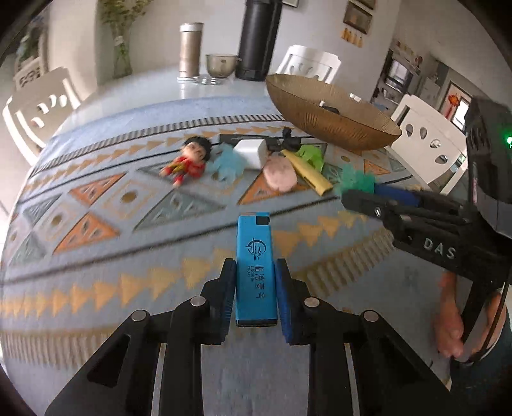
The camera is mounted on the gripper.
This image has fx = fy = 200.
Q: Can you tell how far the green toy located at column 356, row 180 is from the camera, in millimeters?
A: 154
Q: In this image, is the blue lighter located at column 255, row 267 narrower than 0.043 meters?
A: yes
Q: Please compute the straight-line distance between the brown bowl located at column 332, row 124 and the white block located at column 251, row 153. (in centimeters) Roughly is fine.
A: 12
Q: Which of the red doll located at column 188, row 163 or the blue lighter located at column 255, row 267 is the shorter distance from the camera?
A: blue lighter
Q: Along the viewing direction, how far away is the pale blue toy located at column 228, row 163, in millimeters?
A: 191
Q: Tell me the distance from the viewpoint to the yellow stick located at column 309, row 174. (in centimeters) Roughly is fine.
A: 21
